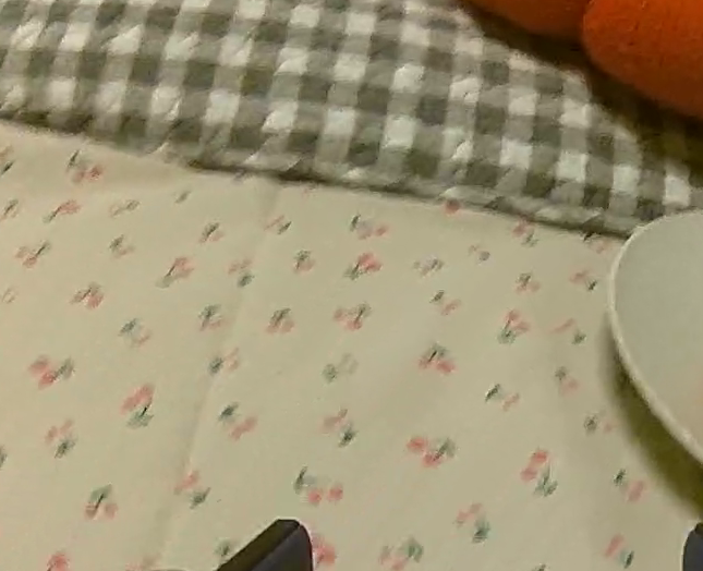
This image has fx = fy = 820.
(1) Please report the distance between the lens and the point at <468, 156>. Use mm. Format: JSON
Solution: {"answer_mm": 413}
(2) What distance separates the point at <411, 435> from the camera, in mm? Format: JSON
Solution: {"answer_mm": 305}
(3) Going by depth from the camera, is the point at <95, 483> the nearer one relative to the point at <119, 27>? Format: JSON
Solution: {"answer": true}
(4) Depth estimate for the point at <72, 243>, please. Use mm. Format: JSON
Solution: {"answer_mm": 367}
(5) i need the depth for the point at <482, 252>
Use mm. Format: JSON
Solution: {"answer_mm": 399}
